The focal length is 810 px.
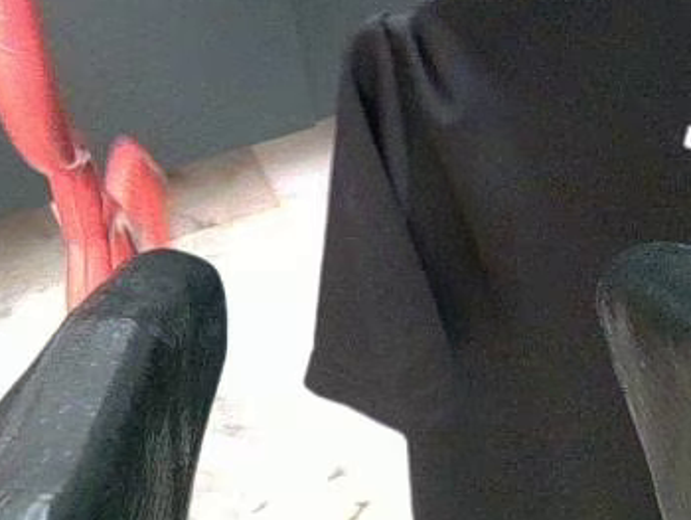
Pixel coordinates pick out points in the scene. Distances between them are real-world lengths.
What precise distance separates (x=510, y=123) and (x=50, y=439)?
0.255 meters

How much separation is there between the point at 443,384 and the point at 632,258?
0.303 m

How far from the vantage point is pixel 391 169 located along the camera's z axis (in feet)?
1.085

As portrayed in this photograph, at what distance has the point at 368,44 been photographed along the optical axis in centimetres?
30.2

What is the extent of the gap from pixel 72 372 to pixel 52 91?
3.45 inches

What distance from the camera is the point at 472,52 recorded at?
28.5 centimetres

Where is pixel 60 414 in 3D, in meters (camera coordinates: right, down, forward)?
(-0.023, 0.012, 0.064)

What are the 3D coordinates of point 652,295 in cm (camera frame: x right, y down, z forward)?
(3.4, 0.4, 8.9)

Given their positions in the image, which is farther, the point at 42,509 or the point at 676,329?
the point at 676,329

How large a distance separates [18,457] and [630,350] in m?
0.068

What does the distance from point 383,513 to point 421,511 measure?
1.518ft

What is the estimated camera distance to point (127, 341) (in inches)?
2.84

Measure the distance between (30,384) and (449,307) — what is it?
308 millimetres

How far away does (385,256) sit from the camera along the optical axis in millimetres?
356

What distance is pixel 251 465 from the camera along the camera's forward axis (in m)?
1.004

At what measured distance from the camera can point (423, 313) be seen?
367 millimetres

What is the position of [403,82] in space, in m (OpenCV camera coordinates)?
(0.023, -0.068, 0.304)

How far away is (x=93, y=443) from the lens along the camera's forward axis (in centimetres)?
6.2

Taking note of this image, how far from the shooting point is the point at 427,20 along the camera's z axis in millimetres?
285
